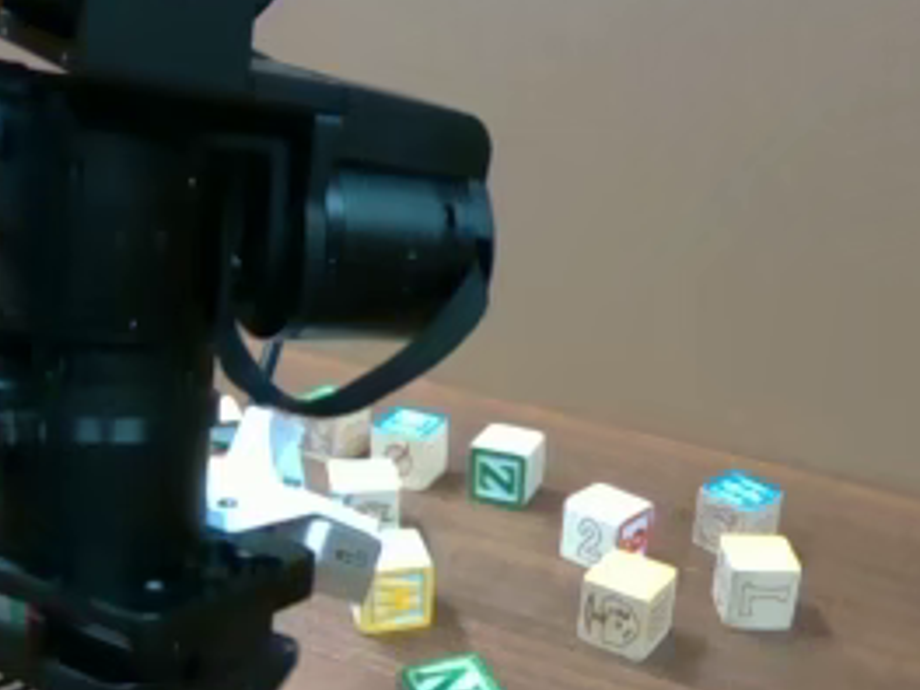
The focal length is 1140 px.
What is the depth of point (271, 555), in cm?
29.6
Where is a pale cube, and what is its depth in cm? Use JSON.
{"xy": [505, 450], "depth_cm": 56.4}
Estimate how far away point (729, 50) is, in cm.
58.2
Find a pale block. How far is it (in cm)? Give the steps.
Pixel: (753, 576)
Edges: (757, 537), (757, 628)
Size in pixels = 628 - 537 = 91 px
Real size ≈ 3.9 cm
Depth = focal length × real size / size in pixels = 1140 × 3.9 / 91 = 48.9 cm
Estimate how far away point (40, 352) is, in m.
0.25
